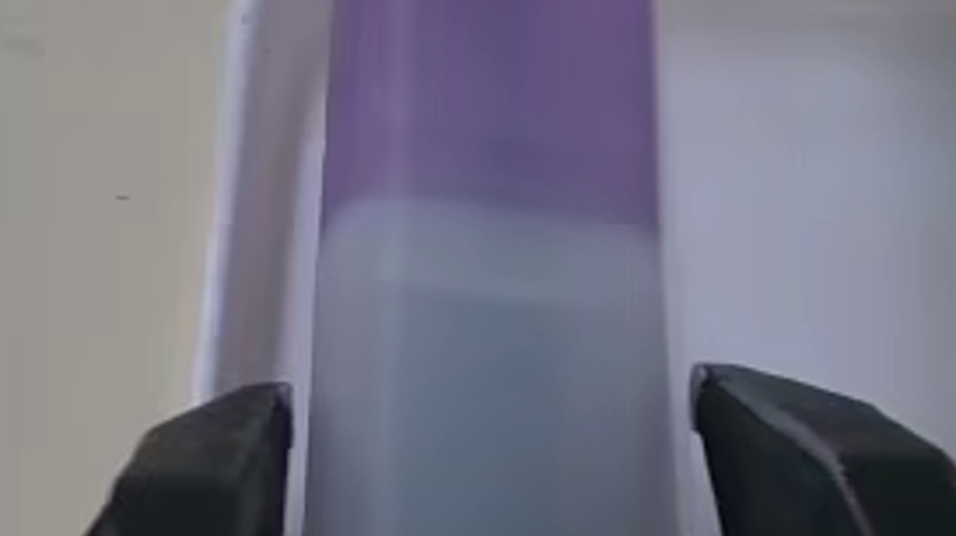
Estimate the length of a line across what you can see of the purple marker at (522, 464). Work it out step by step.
Actual size ≈ 2.4 cm
Edge pixels: (309, 464), (670, 464)
Apparent size = 670 - 309 = 361 px
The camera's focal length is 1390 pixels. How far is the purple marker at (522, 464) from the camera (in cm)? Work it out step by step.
Depth = focal length · actual size / apparent size = 1390 · 2.4 / 361 = 9.2 cm
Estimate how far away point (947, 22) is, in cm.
13.9
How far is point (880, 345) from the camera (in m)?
0.124
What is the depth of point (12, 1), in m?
0.141
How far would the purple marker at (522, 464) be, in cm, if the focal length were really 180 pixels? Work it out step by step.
Depth = focal length · actual size / apparent size = 180 · 2.4 / 361 = 1.2 cm
